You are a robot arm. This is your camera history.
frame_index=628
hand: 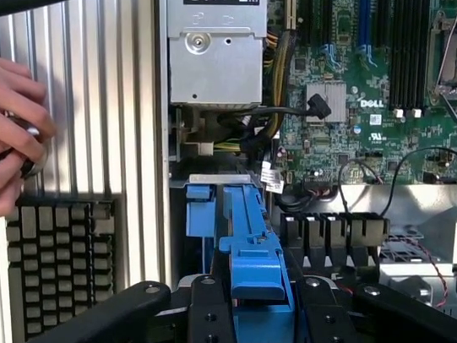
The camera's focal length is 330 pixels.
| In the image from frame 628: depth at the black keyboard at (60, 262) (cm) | 38.4 |
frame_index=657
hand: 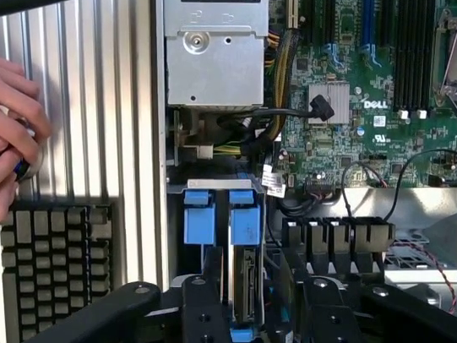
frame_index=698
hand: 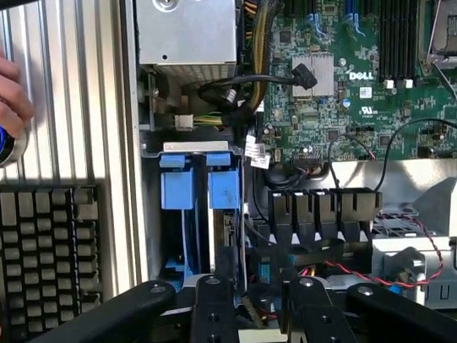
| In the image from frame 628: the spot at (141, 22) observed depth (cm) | 37.7 |
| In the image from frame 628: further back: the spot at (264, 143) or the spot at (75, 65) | spot at (75, 65) |
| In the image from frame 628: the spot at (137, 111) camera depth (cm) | 38.9 |
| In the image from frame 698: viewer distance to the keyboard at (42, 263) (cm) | 36.9 |
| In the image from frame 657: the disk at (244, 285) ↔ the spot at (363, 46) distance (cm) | 27.2 |
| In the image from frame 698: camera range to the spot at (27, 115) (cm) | 34.8 |
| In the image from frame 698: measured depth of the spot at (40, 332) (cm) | 38.3 |
